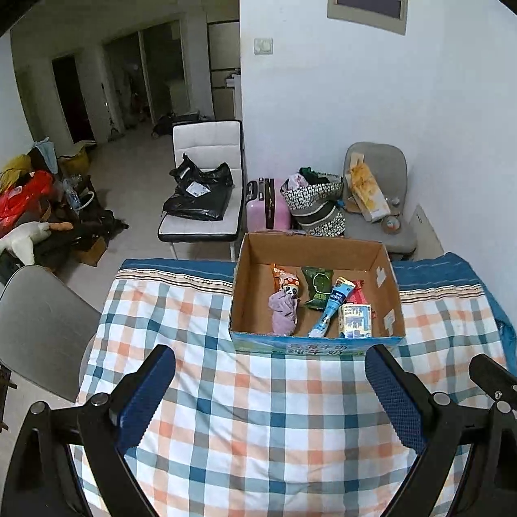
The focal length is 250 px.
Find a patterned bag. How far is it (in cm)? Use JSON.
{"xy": [313, 207], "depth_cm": 116.7}
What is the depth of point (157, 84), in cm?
307.3
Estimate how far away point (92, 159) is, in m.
2.912
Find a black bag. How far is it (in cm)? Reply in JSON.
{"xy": [202, 194], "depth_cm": 127.1}
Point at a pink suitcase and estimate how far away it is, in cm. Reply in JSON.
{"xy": [267, 212], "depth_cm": 125.4}
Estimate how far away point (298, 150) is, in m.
1.256
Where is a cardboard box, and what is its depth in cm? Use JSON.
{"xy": [353, 260], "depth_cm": 62.1}
